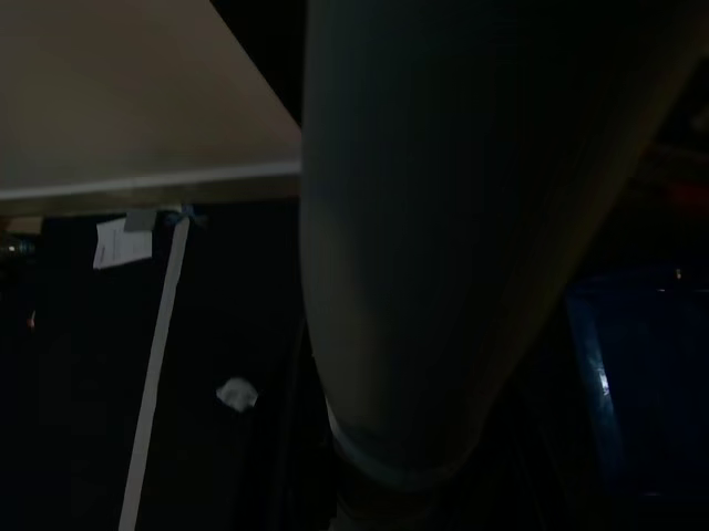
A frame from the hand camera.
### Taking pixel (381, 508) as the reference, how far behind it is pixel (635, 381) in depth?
19.8 inches.

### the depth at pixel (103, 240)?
35.6 inches.

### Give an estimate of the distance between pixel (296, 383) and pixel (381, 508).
1.0 inches.

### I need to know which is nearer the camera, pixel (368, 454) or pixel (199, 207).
Pixel (368, 454).

